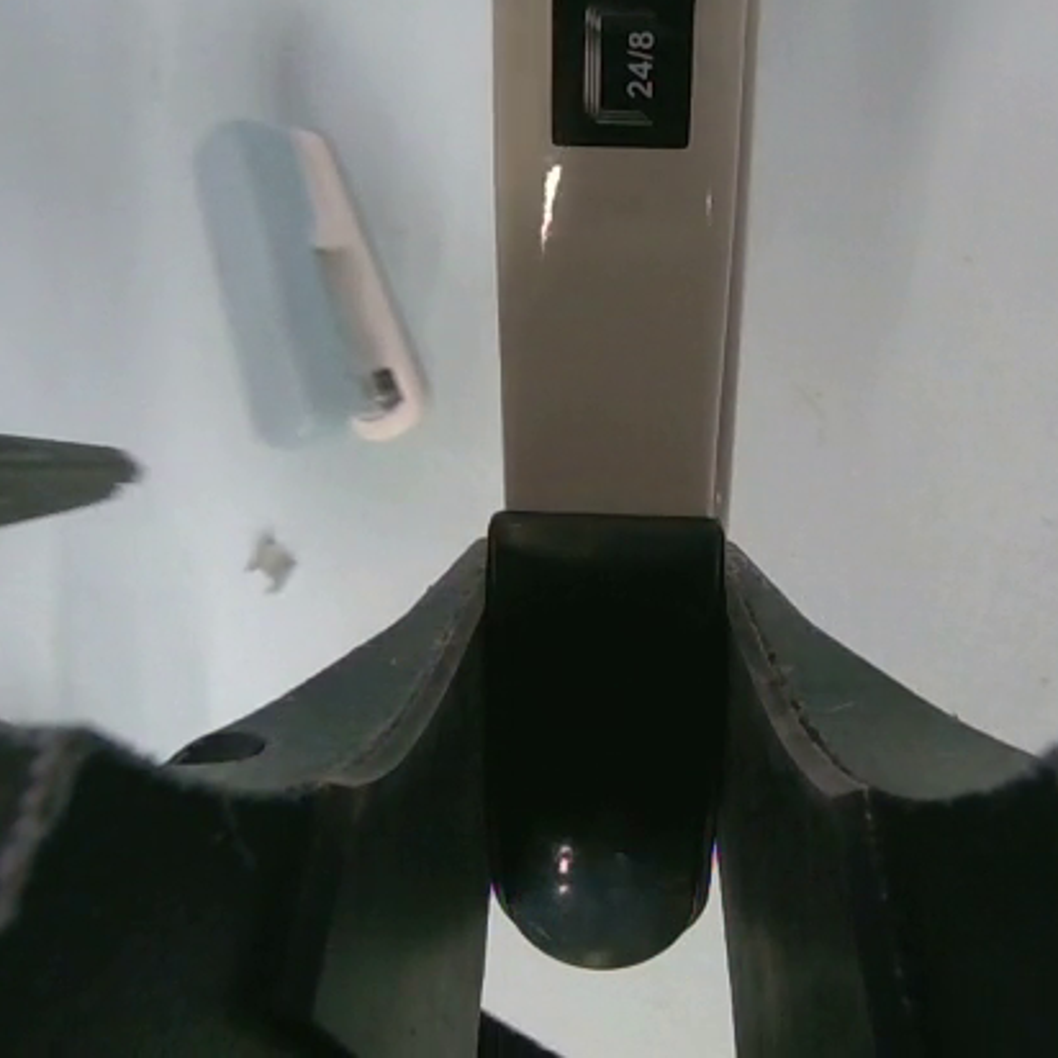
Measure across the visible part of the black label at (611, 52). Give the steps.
Real span ≈ 1.6 cm
Opposite edges: (553, 51), (691, 55)
Apparent span = √((691 - 553)² + (55 - 51)²) = 138 px
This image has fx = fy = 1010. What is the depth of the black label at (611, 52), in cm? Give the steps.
Distance from the camera = focal length × real span / apparent span = 1010 × 1.6 / 138 = 11.7 cm
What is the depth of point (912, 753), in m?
0.073
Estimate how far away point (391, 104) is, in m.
0.324
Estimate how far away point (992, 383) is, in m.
0.255
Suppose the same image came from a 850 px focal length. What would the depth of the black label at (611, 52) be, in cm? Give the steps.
Distance from the camera = focal length × real span / apparent span = 850 × 1.6 / 138 = 9.9 cm
